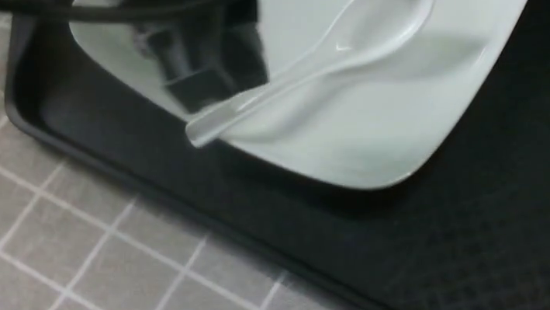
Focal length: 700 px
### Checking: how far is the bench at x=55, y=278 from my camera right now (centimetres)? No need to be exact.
39 cm.

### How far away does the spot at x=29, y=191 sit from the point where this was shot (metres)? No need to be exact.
0.42 m.

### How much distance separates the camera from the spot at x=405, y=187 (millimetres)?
387 mm.

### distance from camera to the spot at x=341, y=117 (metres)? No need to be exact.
0.41 m.

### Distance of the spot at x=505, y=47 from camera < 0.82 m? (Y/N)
Y.

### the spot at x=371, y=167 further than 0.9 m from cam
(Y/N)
N.

